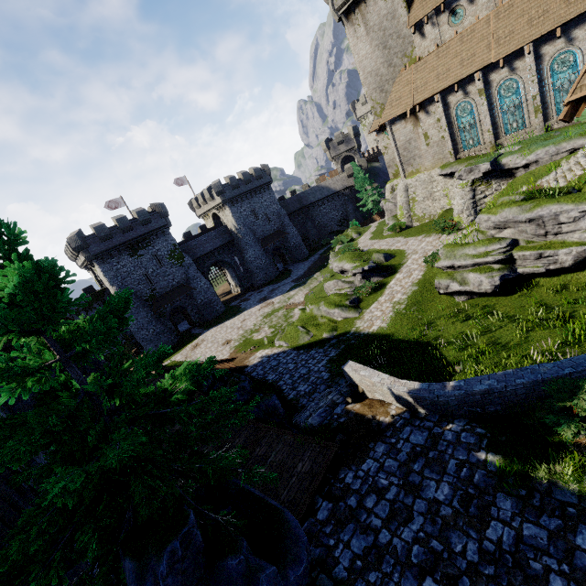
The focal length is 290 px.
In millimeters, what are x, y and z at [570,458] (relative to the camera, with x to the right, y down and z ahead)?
(5494, 3268, 5793)

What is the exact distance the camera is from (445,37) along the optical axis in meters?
24.6

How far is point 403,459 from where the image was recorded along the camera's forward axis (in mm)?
7203

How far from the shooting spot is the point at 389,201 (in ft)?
107

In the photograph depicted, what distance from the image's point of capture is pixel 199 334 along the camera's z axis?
3806cm

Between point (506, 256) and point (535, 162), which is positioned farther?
point (535, 162)

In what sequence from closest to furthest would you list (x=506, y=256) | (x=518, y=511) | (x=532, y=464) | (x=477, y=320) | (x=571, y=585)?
(x=571, y=585), (x=518, y=511), (x=532, y=464), (x=477, y=320), (x=506, y=256)

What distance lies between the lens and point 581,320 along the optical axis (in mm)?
11234

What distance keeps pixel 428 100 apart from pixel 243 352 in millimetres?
26830

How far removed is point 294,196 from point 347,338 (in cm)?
4388

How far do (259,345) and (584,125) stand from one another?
2681cm

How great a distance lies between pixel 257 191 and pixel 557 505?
49764 mm

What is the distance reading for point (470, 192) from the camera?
21.6m

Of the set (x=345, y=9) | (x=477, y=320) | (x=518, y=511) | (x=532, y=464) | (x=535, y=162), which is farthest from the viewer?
(x=345, y=9)

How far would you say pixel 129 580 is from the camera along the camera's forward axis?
4238 millimetres

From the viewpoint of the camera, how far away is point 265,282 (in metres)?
48.7

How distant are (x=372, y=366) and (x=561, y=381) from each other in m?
7.63

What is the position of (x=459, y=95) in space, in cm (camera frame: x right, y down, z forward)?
(1335, -1585, 2353)

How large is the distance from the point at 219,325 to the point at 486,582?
35101mm

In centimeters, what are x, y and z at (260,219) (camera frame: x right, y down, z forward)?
(-548, -1242, 4938)

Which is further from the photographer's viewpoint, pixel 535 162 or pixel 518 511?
pixel 535 162

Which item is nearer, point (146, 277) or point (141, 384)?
point (141, 384)

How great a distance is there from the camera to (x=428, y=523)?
19.2ft
